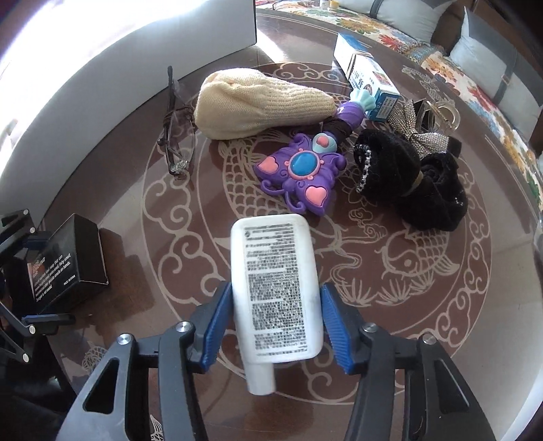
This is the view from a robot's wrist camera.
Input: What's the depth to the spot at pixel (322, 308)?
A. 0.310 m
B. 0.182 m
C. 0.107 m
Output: C.
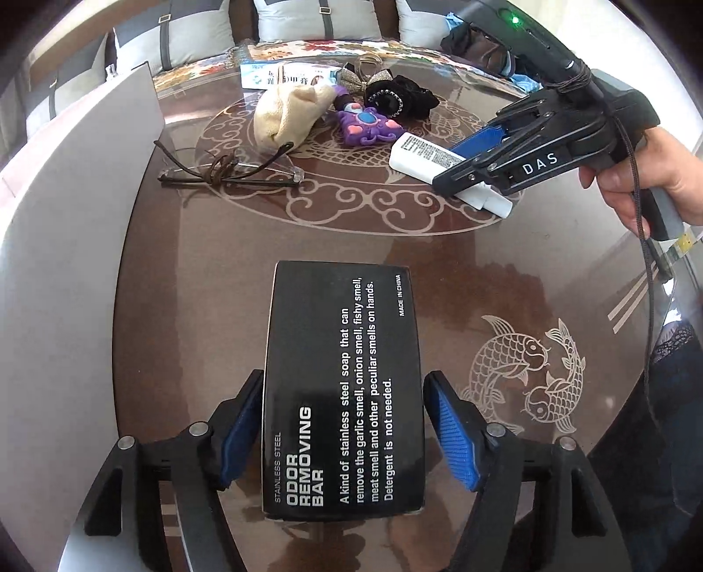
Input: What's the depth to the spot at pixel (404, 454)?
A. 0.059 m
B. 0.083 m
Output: B.
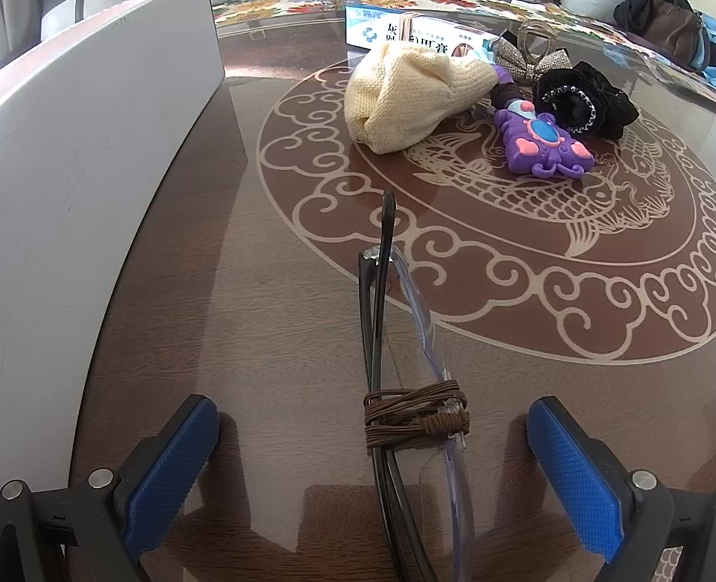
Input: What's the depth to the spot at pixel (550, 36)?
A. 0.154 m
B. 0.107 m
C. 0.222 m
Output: C.
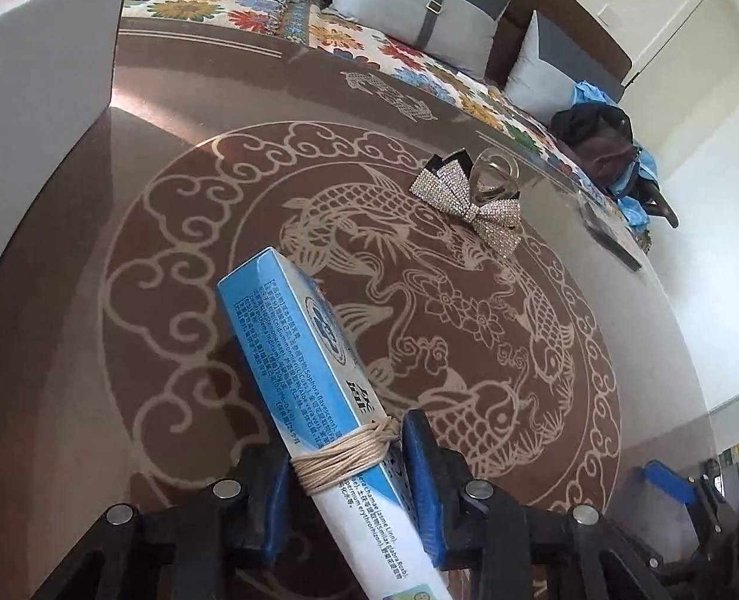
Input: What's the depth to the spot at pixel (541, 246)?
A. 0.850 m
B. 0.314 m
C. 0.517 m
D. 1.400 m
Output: B.
